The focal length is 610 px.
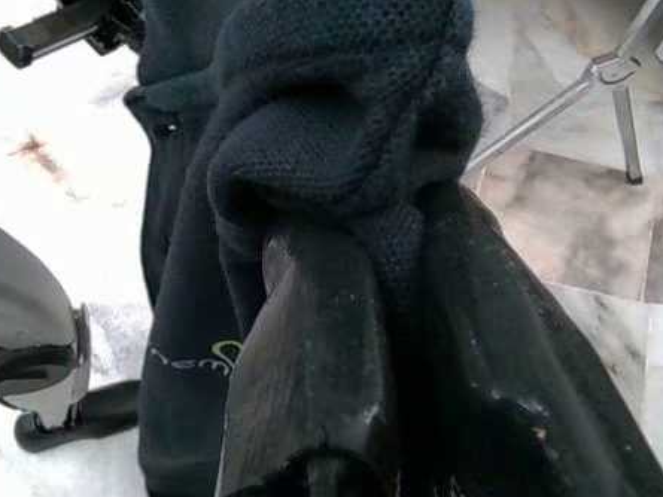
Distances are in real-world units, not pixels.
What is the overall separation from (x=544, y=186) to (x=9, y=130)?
99.2 centimetres

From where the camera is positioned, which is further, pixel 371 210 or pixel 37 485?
pixel 37 485

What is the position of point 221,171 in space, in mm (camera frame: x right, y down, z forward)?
(-15, -10, 79)

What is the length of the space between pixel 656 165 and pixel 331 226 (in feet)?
4.328

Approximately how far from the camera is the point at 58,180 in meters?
1.024

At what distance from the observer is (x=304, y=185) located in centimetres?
7.1

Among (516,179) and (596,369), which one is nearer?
(596,369)

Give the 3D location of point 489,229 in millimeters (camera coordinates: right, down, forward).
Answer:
(18, -2, 70)

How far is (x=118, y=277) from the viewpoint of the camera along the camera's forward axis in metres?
0.952

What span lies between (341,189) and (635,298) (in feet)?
3.670

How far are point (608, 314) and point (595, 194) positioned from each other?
9.86 inches

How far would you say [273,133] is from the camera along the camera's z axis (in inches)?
2.96

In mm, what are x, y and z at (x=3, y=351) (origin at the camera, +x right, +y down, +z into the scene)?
(-269, 85, 487)

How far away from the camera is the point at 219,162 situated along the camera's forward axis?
0.079 metres

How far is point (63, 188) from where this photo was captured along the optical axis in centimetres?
101.9

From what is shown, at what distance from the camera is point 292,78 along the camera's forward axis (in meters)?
0.075

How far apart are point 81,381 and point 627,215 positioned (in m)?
0.985

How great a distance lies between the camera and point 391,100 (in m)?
0.068

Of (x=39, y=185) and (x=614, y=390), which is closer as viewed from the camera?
(x=614, y=390)

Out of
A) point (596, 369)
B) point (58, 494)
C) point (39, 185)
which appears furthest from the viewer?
point (39, 185)

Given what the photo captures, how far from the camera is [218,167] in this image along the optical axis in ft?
0.262

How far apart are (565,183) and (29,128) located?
100.4 cm

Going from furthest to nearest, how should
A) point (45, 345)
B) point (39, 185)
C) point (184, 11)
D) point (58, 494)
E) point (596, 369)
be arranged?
point (39, 185) > point (58, 494) > point (45, 345) > point (184, 11) > point (596, 369)
